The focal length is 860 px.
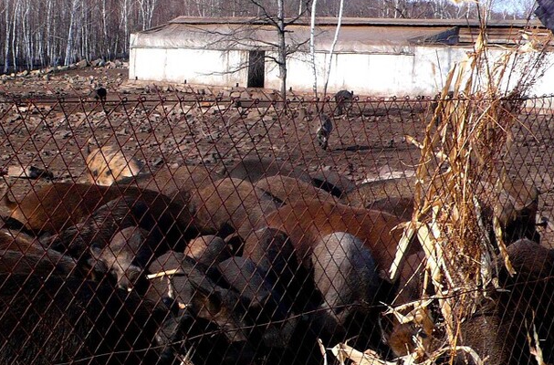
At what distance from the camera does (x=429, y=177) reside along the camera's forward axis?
480 centimetres

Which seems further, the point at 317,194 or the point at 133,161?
the point at 133,161

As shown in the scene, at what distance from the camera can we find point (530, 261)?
5.81m

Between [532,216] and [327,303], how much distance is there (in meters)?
2.80

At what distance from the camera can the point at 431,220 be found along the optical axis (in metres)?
4.85

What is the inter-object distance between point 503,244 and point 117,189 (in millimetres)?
4193

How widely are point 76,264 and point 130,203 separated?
3294 mm

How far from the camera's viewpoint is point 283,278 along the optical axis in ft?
20.3

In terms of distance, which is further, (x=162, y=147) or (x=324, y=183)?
(x=162, y=147)

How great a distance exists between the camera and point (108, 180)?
12.1 m

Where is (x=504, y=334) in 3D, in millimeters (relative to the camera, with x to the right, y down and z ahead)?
(1362, 917, 5278)

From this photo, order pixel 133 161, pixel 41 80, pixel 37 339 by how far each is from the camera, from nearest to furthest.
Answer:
pixel 37 339 → pixel 133 161 → pixel 41 80

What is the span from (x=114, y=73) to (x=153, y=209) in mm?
44167

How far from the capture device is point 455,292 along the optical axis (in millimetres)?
4794

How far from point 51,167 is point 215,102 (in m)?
9.45

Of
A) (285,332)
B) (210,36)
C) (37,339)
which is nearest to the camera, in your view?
(37,339)

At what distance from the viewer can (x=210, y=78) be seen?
3336 cm

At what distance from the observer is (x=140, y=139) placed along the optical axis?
53.3 ft

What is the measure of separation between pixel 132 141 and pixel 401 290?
10736 millimetres

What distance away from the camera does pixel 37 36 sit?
58.6 metres

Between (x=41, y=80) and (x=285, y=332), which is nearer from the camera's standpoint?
(x=285, y=332)

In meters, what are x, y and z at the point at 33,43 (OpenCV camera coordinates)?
(-18.59, -10.64, 64.70)

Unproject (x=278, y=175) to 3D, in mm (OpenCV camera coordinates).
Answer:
(14, -70, 8961)
